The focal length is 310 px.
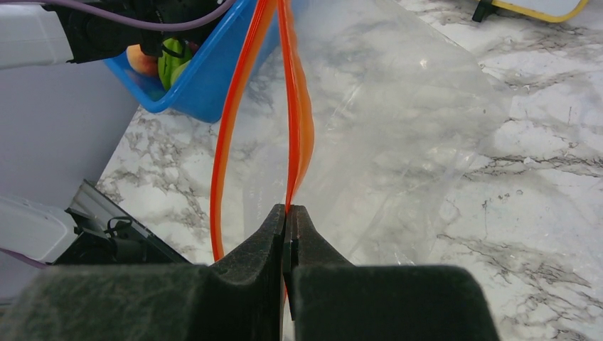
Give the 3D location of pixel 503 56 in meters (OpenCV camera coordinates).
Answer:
(0.248, -0.144, 0.378)

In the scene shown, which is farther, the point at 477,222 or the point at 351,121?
the point at 351,121

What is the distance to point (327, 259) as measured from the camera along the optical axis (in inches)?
3.20

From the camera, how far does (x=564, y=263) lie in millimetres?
294

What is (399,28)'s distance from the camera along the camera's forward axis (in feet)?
1.493

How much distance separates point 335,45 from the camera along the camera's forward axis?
1.635 ft

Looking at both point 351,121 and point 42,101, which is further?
point 42,101

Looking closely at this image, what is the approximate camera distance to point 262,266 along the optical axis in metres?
0.075

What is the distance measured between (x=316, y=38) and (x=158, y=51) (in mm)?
256

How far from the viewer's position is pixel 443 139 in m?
0.380

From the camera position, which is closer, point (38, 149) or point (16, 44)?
point (16, 44)

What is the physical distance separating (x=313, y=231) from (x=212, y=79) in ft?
1.445

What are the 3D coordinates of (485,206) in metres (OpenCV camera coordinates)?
(0.201, 0.037, 0.338)

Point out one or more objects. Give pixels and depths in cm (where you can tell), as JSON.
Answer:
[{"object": "zip strip", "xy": [223, 142]}, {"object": "bag", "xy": [398, 128], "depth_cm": 40.9}]

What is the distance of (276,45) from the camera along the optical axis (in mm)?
555

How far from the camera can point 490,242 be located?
1.069 feet

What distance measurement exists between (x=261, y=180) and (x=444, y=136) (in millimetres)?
267
